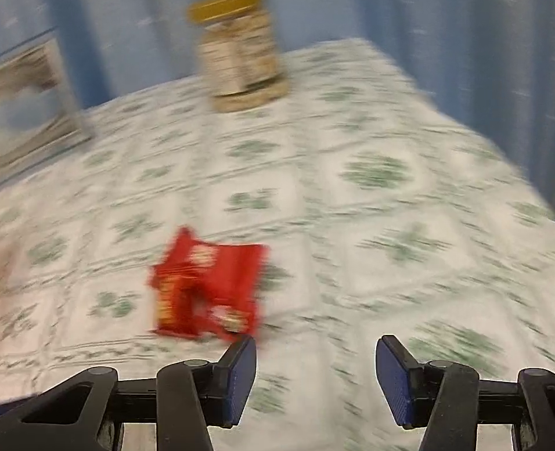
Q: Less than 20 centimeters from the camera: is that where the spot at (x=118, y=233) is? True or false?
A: False.
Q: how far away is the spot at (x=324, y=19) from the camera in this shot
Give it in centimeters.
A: 67.8 centimeters.
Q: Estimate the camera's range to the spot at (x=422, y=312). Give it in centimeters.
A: 21.9 centimeters.
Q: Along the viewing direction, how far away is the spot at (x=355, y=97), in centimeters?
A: 45.4 centimeters.
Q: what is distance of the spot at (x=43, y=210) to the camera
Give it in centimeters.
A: 42.8 centimeters.
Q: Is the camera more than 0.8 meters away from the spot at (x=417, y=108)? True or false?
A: False.
